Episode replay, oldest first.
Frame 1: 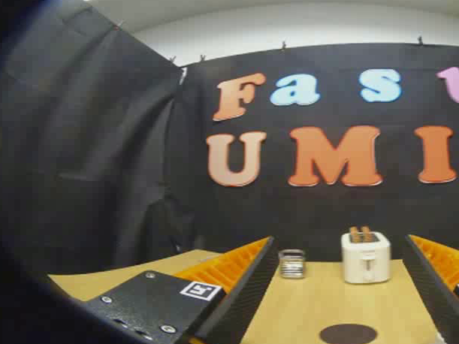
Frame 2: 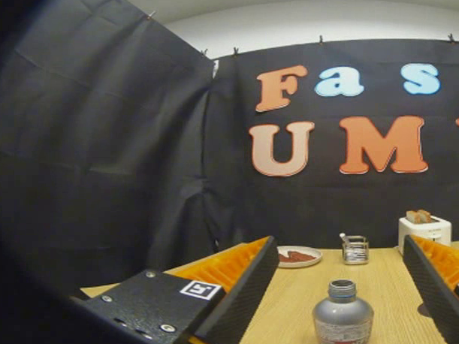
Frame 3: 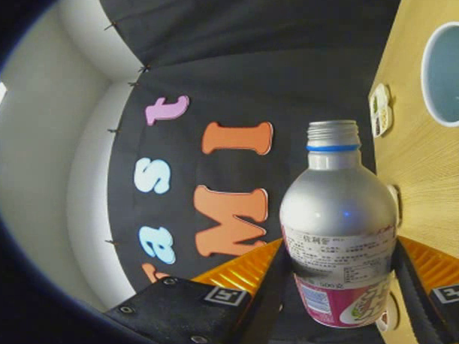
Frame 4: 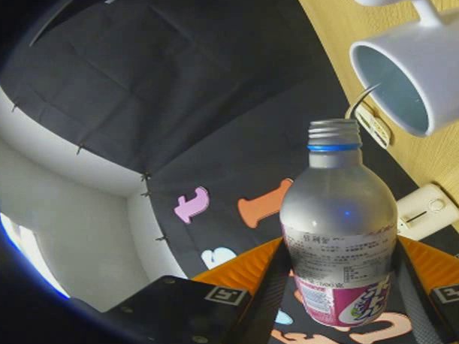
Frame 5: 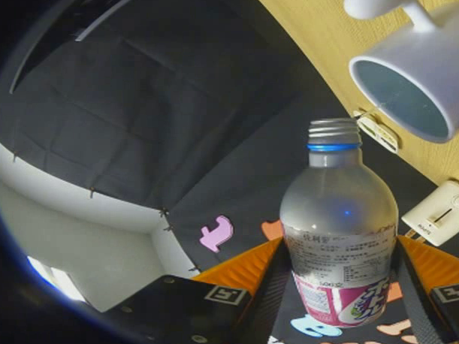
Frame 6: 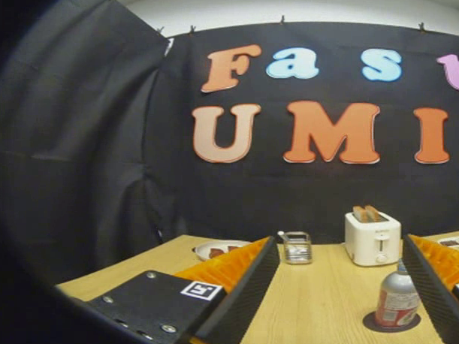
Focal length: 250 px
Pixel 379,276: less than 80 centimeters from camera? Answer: Yes
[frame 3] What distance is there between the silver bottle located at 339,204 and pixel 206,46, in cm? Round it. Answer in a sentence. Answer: It's about 104 centimeters.
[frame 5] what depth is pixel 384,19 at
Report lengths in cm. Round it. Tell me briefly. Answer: 16 centimeters, roughly.
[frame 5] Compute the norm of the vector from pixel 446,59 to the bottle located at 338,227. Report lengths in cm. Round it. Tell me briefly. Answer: Close to 10 centimeters.
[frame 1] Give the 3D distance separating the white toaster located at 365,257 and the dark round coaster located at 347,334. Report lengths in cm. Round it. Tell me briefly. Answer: Roughly 25 centimeters.
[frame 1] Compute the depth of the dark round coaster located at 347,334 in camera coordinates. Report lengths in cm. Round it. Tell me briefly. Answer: Roughly 33 centimeters.
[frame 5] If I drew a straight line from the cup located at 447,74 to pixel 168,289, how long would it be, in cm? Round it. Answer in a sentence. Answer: I get 15 centimeters.
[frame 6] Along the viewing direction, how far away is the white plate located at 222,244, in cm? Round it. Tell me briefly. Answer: Depth: 91 centimeters.
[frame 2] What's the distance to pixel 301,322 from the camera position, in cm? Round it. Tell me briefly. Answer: About 37 centimeters from the camera.
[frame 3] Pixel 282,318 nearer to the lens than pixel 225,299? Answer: No
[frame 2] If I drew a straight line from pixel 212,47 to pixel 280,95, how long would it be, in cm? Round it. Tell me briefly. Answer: Just about 105 centimeters.
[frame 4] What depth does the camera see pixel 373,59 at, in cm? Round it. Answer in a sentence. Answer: Pixel 373,59 sits about 10 centimeters away.
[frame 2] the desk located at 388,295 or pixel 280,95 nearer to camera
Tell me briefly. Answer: Closer: the desk located at 388,295
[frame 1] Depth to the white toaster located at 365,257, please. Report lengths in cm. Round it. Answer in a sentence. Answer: It's 51 centimeters away.
